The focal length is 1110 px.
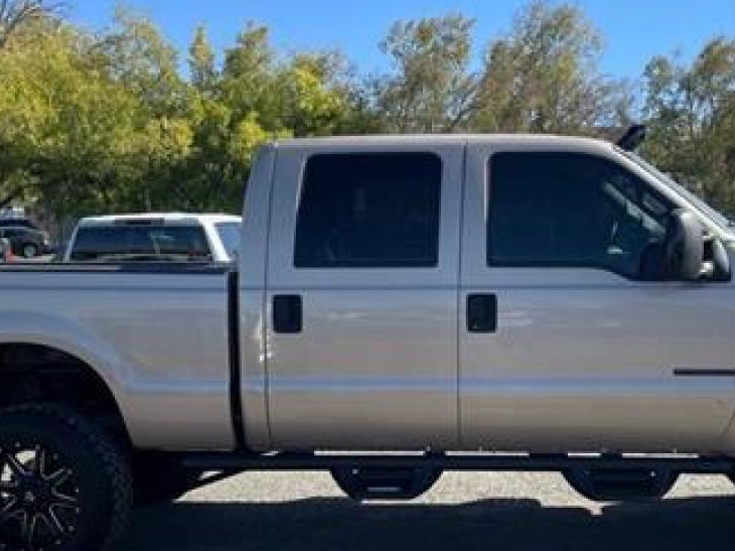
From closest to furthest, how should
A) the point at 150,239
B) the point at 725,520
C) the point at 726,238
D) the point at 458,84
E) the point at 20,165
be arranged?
the point at 726,238
the point at 725,520
the point at 150,239
the point at 20,165
the point at 458,84

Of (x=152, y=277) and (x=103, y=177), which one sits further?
(x=103, y=177)

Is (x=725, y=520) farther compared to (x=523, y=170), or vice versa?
(x=725, y=520)

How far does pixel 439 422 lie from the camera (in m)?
5.32

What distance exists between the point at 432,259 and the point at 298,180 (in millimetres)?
775

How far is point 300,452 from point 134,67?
30489 mm

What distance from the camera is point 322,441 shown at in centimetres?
548

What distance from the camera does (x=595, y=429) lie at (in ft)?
17.2

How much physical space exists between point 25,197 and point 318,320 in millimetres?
27907

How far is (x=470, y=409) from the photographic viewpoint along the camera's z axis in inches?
207

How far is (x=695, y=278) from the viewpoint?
5.04m

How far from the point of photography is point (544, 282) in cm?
519

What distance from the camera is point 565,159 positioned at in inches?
212

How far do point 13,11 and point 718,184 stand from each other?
27.9m

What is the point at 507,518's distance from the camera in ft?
21.8

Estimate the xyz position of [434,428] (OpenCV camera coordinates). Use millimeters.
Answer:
(324, 741, 5348)

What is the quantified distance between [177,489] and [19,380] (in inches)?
55.8

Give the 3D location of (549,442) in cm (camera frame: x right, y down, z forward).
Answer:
(88, 81, 532)

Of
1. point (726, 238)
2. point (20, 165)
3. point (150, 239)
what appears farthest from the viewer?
point (20, 165)

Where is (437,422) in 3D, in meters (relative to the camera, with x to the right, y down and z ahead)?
(0.34, 0.71, 5.33)

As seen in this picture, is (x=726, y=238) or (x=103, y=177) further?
(x=103, y=177)

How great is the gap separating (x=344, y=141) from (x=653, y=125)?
3699cm

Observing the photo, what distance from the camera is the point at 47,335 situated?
5.47 m
